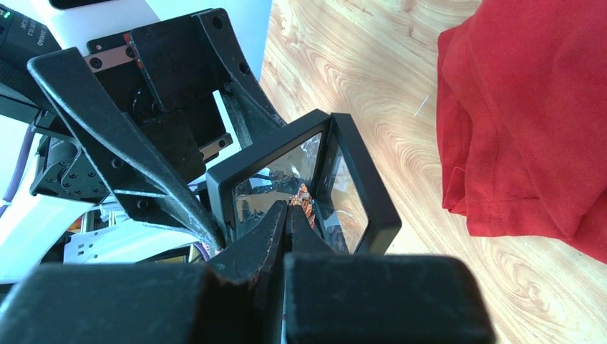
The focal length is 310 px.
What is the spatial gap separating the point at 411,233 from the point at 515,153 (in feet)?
0.432

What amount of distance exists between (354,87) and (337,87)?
0.119ft

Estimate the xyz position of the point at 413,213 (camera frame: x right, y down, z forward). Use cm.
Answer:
(10.5, 4.1, 28.6)

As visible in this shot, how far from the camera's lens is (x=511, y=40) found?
0.529ft

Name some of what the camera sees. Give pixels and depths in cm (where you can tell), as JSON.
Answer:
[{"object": "black square display case", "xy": [372, 193], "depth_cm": 12.2}, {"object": "glittery brooch", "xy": [306, 203]}]

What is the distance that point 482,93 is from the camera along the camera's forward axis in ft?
0.618

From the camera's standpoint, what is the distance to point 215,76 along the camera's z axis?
20.7 centimetres

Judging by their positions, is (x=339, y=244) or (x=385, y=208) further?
(x=339, y=244)

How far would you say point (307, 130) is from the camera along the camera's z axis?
0.469 ft

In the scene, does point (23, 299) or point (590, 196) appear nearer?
point (23, 299)

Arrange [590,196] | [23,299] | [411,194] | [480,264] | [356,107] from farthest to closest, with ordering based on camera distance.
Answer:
[356,107] → [411,194] → [480,264] → [590,196] → [23,299]

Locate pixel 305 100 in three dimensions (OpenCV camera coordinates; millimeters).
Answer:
(7, -103, 457)

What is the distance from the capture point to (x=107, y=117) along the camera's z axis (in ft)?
0.498

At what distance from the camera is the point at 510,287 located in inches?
8.31

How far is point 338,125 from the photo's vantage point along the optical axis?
14.9 centimetres

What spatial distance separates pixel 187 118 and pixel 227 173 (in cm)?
11.6

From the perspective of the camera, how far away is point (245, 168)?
12.3 cm

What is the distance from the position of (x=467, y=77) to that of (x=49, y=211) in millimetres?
377
